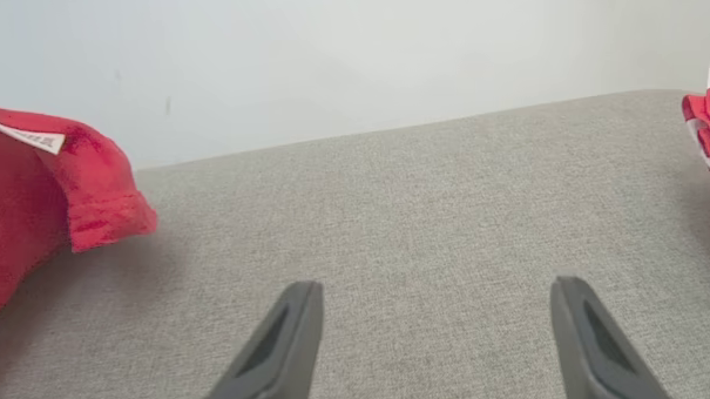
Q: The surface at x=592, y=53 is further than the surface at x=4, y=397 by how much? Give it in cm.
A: roughly 36cm
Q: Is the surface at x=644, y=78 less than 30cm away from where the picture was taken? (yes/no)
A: no
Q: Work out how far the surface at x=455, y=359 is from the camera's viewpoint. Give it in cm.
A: roughly 22cm
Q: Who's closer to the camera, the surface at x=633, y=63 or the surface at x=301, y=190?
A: the surface at x=301, y=190
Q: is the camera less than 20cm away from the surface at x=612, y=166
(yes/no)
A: no
